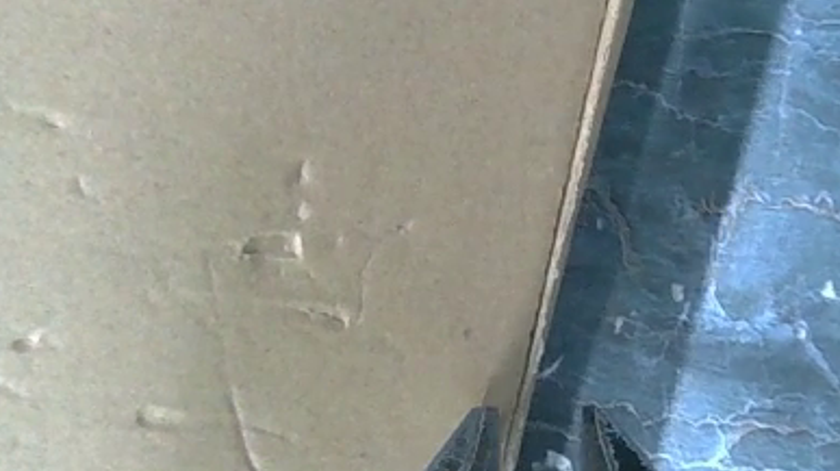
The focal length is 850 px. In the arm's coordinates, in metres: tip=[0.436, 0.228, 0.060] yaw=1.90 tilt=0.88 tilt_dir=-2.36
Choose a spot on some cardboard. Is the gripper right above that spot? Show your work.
Cardboard: at (233, 81)
Where the gripper would land: (635, 382)
Error right in the picture ~ -0.055 m
Error up in the picture ~ 0.062 m
Picture right, in the arm's axes = (cos(yaw), sin(yaw)) = (cos(1.90), sin(1.90)) = (-0.323, 0.946)
Picture up, in the arm's axes = (-sin(yaw), cos(yaw)) = (-0.946, -0.323)
Move = error right * picture right + error up * picture up = -0.055 * (-0.323, 0.946) + 0.062 * (-0.946, -0.323) = (-0.041, -0.072) m
Target = tip + move = (0.436, 0.228) + (-0.041, -0.072) = (0.395, 0.156) m
Distance to move = sqrt((-0.041)**2 + (-0.072)**2) = 0.083 m
Lined up (within 0.02 m)? 0.083 >= 0.02, so no
